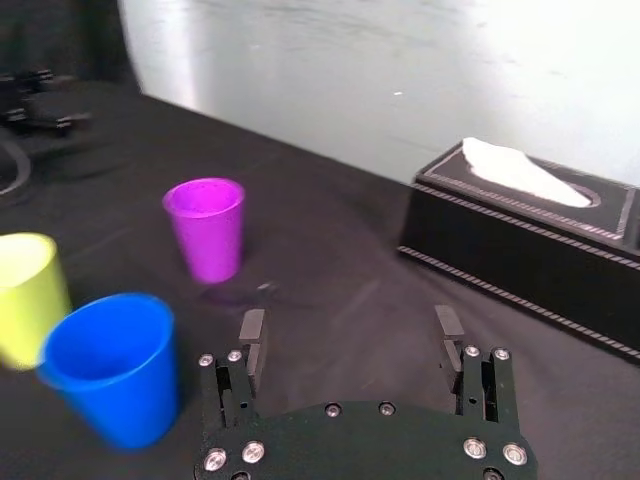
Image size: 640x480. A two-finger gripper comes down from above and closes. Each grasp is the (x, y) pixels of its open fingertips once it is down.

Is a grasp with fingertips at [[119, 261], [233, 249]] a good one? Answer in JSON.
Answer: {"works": false, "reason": "slips"}

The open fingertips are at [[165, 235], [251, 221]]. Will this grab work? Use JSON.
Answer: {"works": true}

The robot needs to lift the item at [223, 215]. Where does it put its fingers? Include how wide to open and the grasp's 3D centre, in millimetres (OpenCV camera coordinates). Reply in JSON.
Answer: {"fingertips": [[160, 229], [255, 218]], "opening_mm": 84, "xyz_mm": [-104, -20, 358]}

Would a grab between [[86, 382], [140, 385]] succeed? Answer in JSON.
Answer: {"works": false, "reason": "too_narrow"}

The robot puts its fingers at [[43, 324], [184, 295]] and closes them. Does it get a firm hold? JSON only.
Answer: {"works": false, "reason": "misses"}

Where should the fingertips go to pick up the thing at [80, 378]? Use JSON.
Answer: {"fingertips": [[37, 407], [193, 335]]}

